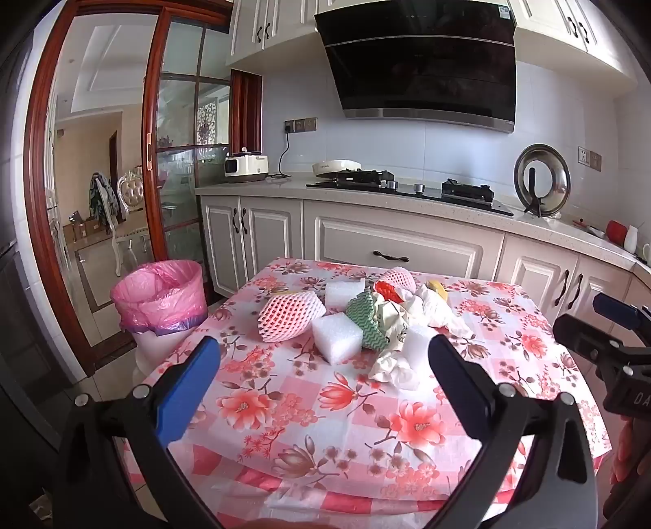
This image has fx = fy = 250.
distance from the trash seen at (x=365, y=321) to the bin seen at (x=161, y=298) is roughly 38 centimetres
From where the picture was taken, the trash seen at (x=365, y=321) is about 39 centimetres away.
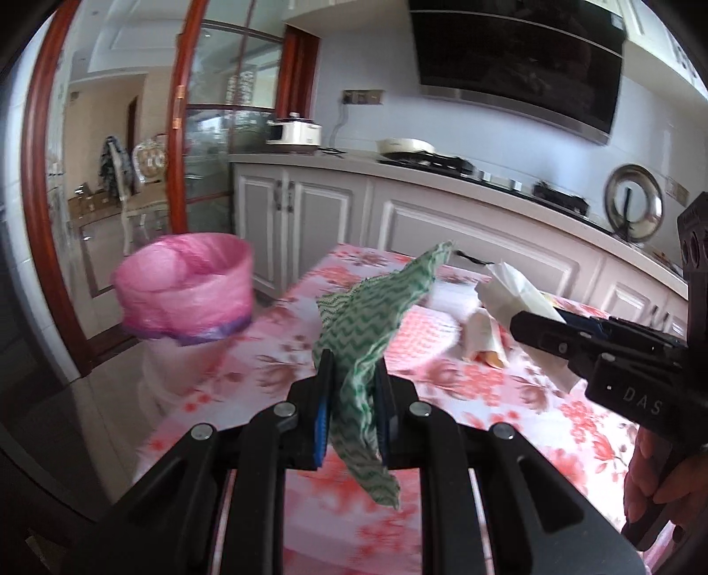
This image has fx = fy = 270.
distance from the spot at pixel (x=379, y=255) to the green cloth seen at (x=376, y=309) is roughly 53 centimetres
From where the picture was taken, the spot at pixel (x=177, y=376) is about 34 centimetres away.
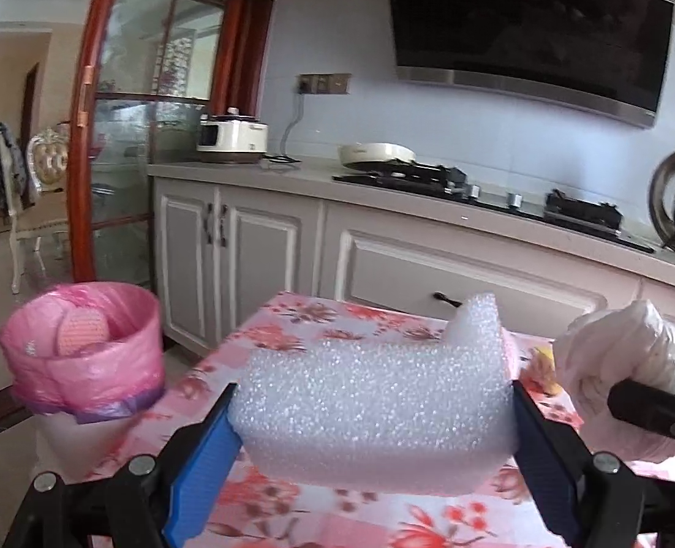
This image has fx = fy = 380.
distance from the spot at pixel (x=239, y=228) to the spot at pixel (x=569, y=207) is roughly 90 centimetres
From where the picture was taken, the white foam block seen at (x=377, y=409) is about 10 centimetres away.
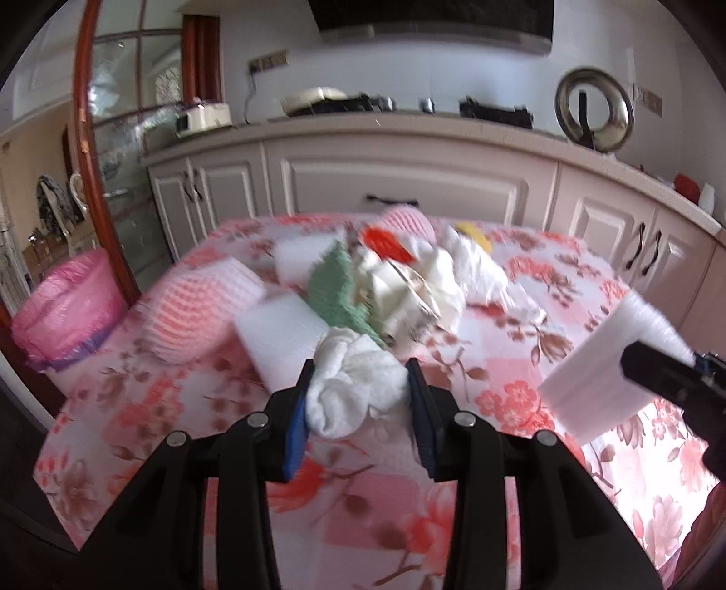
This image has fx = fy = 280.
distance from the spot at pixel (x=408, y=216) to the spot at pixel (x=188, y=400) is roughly 32 centimetres
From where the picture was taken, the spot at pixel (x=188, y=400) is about 20 centimetres away.
